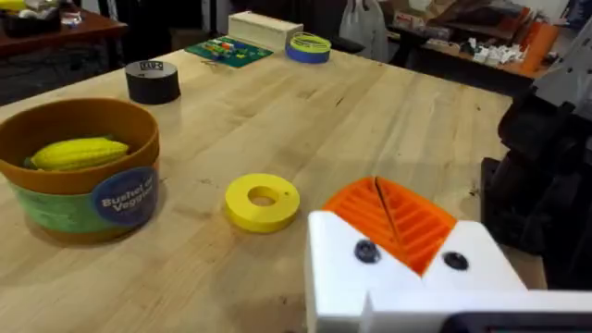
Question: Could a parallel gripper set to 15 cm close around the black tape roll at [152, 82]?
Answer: yes

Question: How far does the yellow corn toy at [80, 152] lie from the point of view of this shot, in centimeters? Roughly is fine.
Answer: ~34 cm

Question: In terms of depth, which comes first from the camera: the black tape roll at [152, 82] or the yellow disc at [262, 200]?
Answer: the yellow disc

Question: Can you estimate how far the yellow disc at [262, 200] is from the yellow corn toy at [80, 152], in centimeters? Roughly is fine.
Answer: ~20 cm

